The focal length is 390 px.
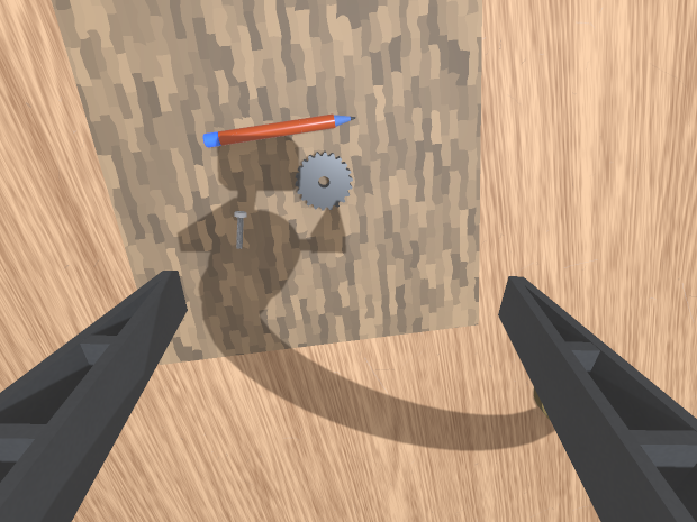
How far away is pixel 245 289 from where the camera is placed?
396 millimetres

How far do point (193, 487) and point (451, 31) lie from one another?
0.57 m

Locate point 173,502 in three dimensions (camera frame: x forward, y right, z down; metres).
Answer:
(0.480, -0.215, 0.297)

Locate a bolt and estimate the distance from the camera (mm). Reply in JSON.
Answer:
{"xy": [240, 227], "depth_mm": 367}

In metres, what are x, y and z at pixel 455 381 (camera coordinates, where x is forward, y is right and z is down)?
(0.453, 0.126, 0.141)

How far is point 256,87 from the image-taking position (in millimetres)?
337

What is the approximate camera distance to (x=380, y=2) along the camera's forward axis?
32.3 cm

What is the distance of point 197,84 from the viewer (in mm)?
333

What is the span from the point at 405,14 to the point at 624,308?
39.1 centimetres

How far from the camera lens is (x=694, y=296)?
44.0 cm

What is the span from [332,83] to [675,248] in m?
0.40

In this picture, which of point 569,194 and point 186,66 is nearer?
point 186,66

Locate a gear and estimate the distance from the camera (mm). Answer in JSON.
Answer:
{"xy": [324, 192], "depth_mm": 348}

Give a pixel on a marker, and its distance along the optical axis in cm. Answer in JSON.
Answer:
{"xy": [274, 129], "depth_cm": 33.8}

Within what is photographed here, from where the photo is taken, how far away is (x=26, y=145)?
340mm

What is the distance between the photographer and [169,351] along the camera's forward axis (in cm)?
41.3

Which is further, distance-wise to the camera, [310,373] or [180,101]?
[310,373]

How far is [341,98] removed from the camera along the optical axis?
0.34 metres

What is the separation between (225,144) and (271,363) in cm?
23.3

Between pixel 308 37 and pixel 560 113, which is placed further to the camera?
pixel 560 113
